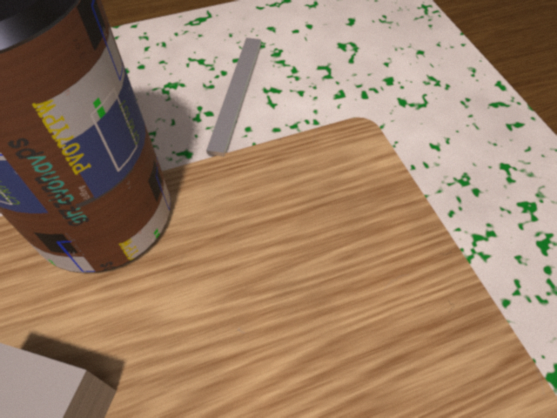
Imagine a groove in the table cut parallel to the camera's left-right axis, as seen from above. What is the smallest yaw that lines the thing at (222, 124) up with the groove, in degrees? 79
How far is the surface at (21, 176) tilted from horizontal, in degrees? 90
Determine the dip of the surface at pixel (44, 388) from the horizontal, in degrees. 0
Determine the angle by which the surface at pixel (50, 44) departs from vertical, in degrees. 0
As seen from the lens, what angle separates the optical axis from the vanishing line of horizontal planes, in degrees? 57
